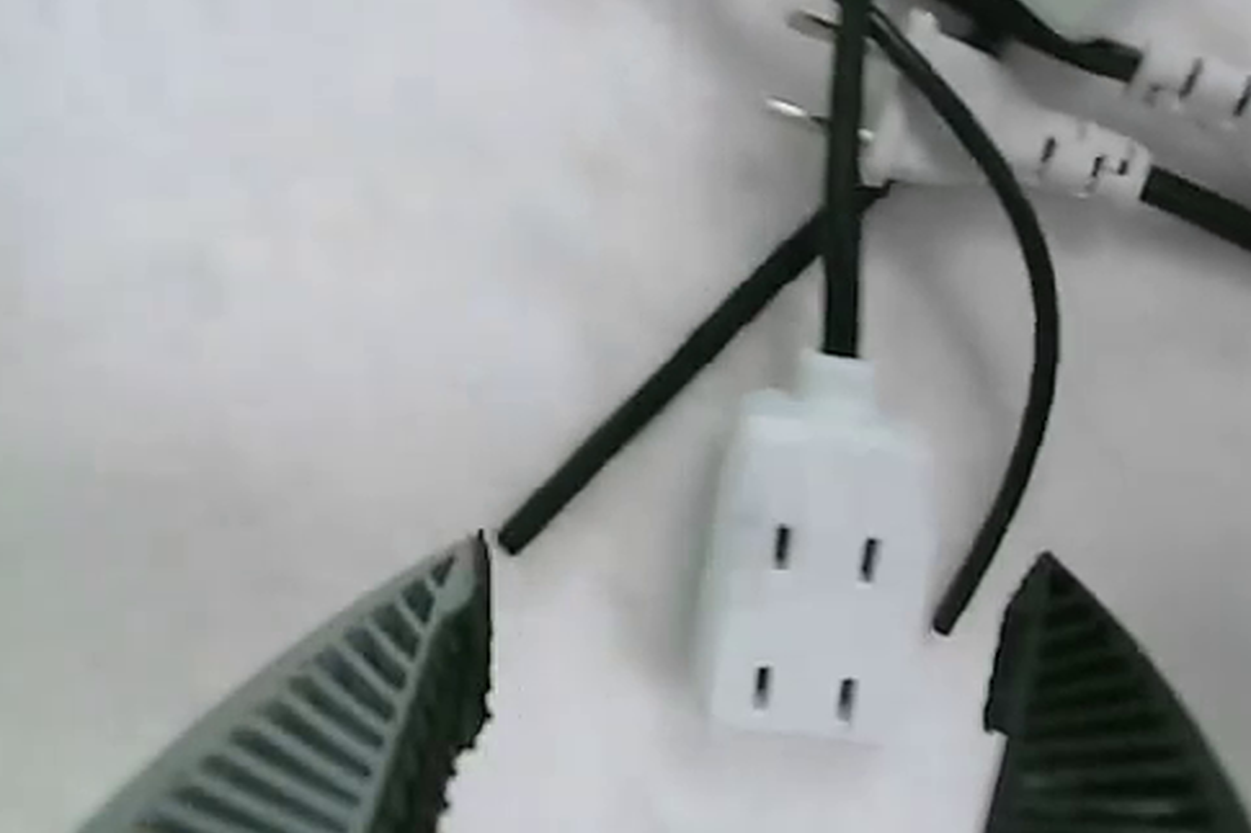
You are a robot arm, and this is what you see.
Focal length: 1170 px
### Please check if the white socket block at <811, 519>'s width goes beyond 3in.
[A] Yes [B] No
[B] No

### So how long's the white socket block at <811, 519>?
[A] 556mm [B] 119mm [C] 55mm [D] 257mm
[C] 55mm

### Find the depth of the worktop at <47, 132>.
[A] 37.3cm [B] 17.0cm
[B] 17.0cm

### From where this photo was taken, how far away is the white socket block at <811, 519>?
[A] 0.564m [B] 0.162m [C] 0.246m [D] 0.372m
[B] 0.162m

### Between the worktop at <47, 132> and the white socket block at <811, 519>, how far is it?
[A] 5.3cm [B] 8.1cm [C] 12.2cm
[C] 12.2cm

